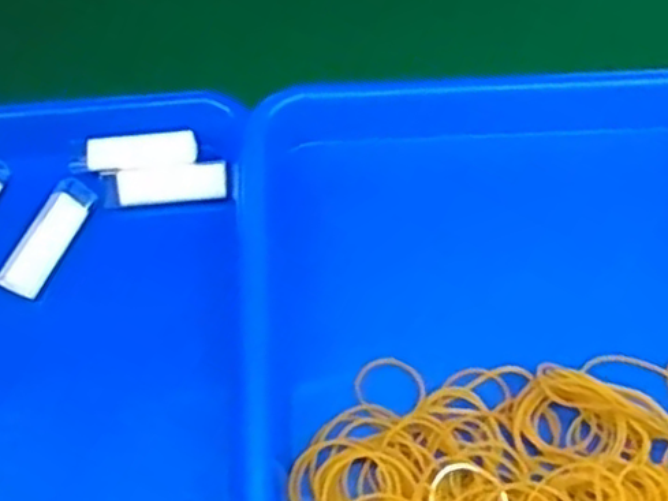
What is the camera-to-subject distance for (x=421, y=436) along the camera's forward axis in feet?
1.288

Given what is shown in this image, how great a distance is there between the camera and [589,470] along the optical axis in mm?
359

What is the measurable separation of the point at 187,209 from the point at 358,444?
15.5 centimetres

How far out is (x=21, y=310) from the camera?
445 mm

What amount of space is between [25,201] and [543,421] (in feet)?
0.935

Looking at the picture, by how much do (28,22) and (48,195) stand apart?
0.446 m

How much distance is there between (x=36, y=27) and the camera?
853mm

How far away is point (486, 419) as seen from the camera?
0.392 m

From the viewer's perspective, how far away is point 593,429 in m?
0.389

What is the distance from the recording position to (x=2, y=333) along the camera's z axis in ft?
1.442

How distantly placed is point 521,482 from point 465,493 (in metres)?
0.024

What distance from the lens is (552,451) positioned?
1.284ft

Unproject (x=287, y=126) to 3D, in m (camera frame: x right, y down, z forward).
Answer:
(-0.023, -0.061, 0.450)

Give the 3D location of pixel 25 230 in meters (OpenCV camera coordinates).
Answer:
(-0.160, -0.010, 0.462)

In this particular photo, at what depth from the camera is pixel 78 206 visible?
464 millimetres

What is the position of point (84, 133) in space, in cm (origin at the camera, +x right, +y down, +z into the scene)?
(-12.9, -6.0, 46.6)
